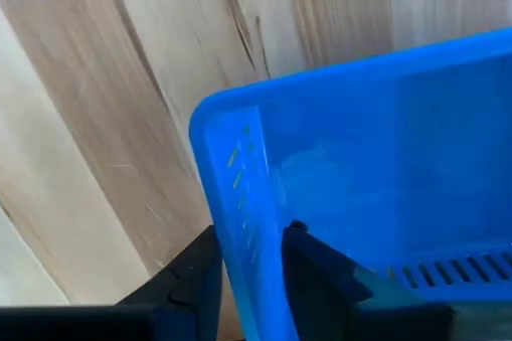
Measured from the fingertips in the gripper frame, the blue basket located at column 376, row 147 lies five centimetres to the right, two centimetres up and three centimetres forward.
